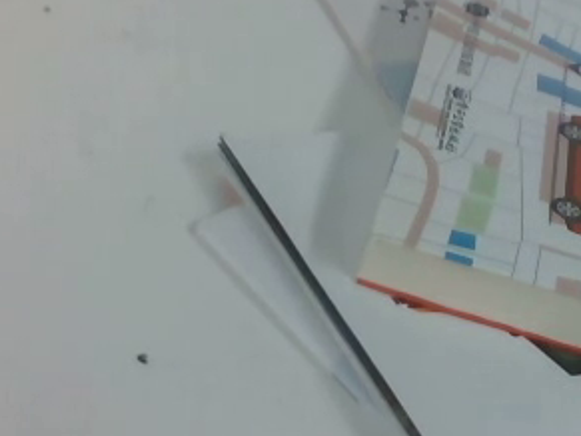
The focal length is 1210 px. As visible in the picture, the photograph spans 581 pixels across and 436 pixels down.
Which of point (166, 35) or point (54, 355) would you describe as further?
point (166, 35)

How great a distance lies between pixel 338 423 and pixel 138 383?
2.07 inches

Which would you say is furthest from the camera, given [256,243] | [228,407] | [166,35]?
[166,35]

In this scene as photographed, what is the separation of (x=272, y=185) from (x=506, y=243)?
0.247 ft

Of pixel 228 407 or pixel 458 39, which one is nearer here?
pixel 228 407

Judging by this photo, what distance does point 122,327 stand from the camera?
1.072 ft

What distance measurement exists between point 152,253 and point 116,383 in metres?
0.054

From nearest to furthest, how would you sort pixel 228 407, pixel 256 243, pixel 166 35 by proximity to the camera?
pixel 228 407, pixel 256 243, pixel 166 35

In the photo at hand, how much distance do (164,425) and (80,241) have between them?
7.4cm

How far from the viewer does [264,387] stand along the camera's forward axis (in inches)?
12.48

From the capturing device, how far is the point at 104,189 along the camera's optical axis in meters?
0.373

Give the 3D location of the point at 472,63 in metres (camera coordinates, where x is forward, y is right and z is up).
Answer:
(0.440, 0.065, 0.056)

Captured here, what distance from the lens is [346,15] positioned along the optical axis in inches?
19.07

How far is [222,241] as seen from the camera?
361 mm

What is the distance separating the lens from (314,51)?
458mm

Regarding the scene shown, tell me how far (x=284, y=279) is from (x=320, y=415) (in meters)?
0.053

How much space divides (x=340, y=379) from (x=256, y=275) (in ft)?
0.149

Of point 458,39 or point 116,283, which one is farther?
point 458,39

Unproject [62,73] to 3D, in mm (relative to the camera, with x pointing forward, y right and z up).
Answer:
(419, -77, 48)

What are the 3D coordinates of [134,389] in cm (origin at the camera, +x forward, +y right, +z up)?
(30.9, -4.0, -4.4)

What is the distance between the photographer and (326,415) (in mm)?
312

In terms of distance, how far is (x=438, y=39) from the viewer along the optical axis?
1.475 ft

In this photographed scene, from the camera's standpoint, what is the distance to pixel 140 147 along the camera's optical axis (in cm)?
39.3
